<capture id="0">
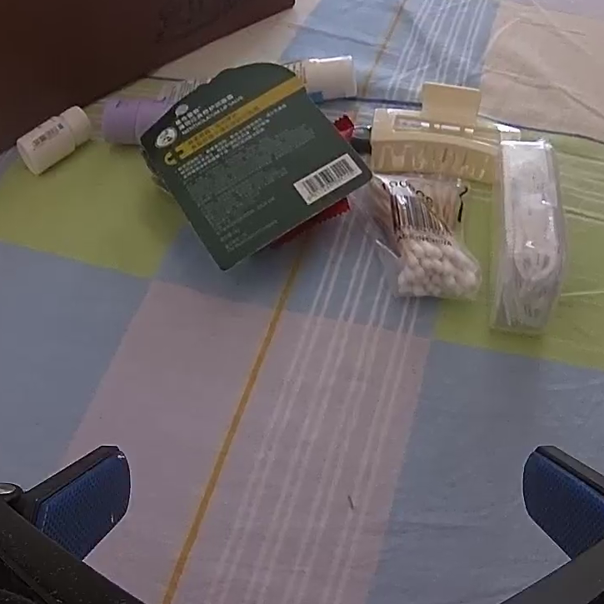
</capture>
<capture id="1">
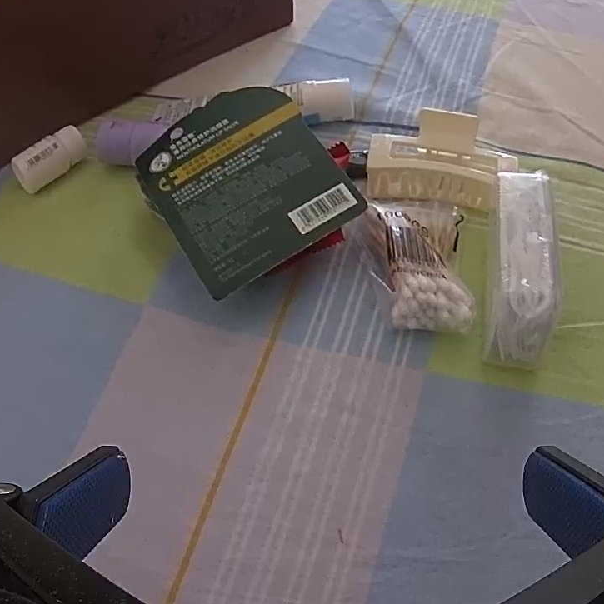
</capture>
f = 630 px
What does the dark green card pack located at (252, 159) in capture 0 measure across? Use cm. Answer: About 8.9cm.
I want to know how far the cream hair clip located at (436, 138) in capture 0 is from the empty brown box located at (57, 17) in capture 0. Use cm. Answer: About 25.6cm.
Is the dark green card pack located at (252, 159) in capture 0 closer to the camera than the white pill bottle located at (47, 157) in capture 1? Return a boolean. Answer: True
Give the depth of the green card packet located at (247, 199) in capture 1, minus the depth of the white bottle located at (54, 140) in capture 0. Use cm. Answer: -5.6cm.
